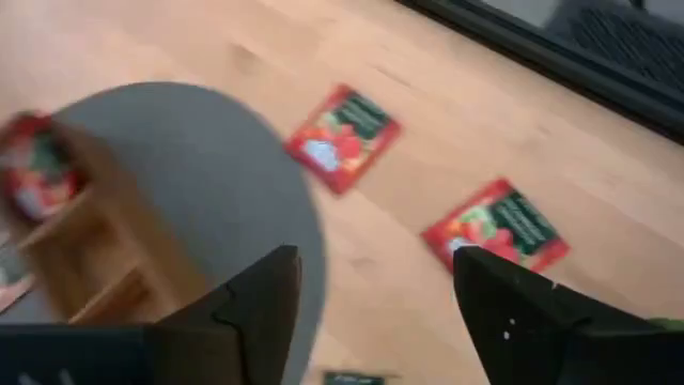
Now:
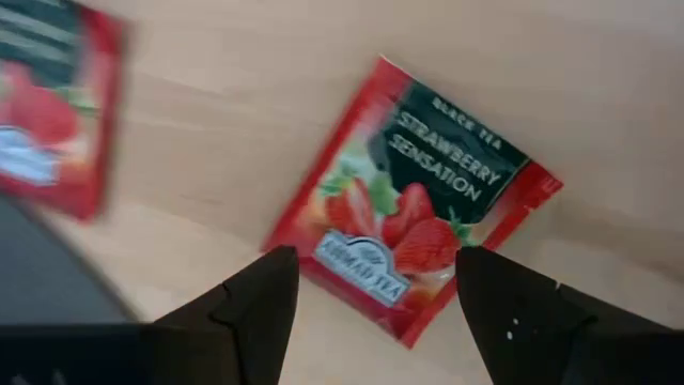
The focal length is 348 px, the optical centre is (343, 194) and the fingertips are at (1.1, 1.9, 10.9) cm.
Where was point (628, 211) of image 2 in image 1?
[601, 273]
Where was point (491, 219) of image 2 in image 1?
[537, 257]
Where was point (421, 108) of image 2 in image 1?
[516, 200]
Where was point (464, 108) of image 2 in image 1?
[535, 206]
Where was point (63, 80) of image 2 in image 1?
[366, 137]
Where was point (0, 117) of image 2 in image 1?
[328, 139]
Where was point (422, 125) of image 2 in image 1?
[515, 206]
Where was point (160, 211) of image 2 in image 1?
[373, 202]
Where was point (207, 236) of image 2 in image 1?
[387, 222]
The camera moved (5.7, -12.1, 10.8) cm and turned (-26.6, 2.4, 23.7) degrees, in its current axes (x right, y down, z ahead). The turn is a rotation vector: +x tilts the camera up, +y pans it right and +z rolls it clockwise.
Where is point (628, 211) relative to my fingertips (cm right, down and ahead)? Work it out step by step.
Match in image 1: (601, 273)
Lens distortion: small
Corrected for the turn = (601, 273) rotated by (26.6, -2.4, -23.7) degrees = (574, -1)
Shift in y = -1 − 211 = -212 px
Pixels from centre = -1 − 194 = -195 px
Depth = (focal length × move down − pixels from centre × move ahead) / shift = (348 × (-12.1) − (-195) × 10.8) / (-212) = (-4210.8 − (-2106)) / (-212) = -2104.8 / (-212) = 9.9 cm
Right of the camera = (x − centre x) × depth / focal length = (628 − 343) × 9.9 / 348 = 8.1 cm
Down from the camera = (y − centre y) × depth / focal length = (211 − 194) × 9.9 / 348 = 0.5 cm
Offset = (right, down, depth) − fingertips = (8.1, 0.5, 9.9) − (1.1, 1.9, 10.9) = (7.0, -1.4, -1.0) cm
Between the fingers? no
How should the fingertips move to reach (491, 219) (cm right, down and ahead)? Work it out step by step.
Match in image 1: (537, 257)
Lens distortion: small
Corrected for the turn = (537, 257) rotated by (26.6, -2.4, -23.7) degrees = (508, 10)
Shift in y = 10 − 219 = -209 px
Pixels from centre = 10 − 194 = -184 px
Depth = (focal length × move down − pixels from centre × move ahead) / shift = (348 × (-12.1) − (-184) × 10.8) / (-209) = (-4210.8 − (-1987.2)) / (-209) = -2223.6 / (-209) = 10.6 cm
Right of the camera = (x − centre x) × depth / focal length = (491 − 343) × 10.6 / 348 = 4.5 cm
Down from the camera = (y − centre y) × depth / focal length = (219 − 194) × 10.6 / 348 = 0.8 cm
Offset = (right, down, depth) − fingertips = (4.5, 0.8, 10.6) − (1.1, 1.9, 10.9) = (3.4, -1.1, -0.3) cm
Between the fingers? maybe
